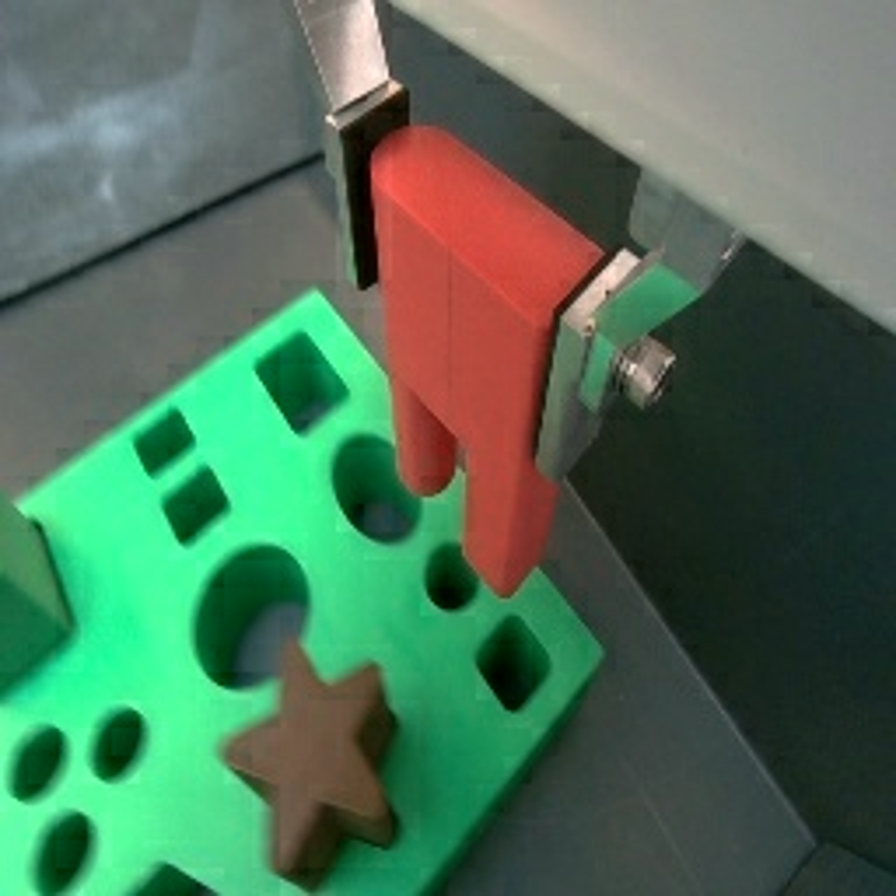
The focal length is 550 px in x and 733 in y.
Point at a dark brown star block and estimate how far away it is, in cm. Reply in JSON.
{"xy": [316, 764], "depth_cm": 16.9}
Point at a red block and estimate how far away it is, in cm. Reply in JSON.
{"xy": [477, 271], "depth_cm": 11.7}
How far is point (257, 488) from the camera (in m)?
0.274
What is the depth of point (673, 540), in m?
0.276
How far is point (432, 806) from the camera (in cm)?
20.9
